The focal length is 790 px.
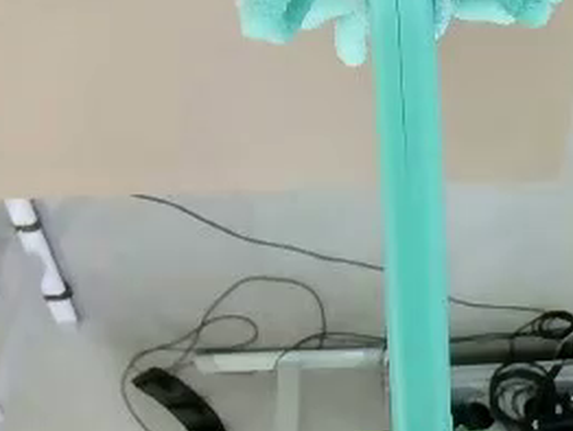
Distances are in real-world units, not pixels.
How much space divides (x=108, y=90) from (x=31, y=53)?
0.177 ft

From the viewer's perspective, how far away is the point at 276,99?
48.4 cm

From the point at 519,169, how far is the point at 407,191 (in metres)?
0.421

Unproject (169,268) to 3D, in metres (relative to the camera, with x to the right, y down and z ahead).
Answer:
(-0.278, 0.122, 1.866)

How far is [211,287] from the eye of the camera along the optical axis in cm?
190.5

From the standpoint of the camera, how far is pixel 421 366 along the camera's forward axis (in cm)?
11.5

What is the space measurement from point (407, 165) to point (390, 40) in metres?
0.019

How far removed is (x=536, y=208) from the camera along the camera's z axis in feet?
5.468

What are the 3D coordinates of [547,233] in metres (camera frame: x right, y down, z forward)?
(0.585, 0.037, 1.719)

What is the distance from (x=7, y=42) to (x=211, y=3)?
130 millimetres

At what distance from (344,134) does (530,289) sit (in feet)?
4.838

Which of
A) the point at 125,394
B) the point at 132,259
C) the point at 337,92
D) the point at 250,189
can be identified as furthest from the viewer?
the point at 125,394

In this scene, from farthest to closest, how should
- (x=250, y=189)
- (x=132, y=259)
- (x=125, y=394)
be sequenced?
(x=125, y=394) > (x=132, y=259) > (x=250, y=189)

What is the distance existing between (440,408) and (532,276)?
179.2 centimetres

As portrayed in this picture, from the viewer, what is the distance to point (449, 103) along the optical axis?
1.578 feet

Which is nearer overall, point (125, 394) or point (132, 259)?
point (132, 259)

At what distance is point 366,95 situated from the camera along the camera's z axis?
1.569 ft

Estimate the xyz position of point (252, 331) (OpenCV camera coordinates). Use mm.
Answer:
(-89, 293, 2009)

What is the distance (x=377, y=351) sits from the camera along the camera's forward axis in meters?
2.000

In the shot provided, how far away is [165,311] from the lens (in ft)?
6.497

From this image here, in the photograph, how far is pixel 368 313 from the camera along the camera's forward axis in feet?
6.375

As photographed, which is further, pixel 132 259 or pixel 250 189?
pixel 132 259
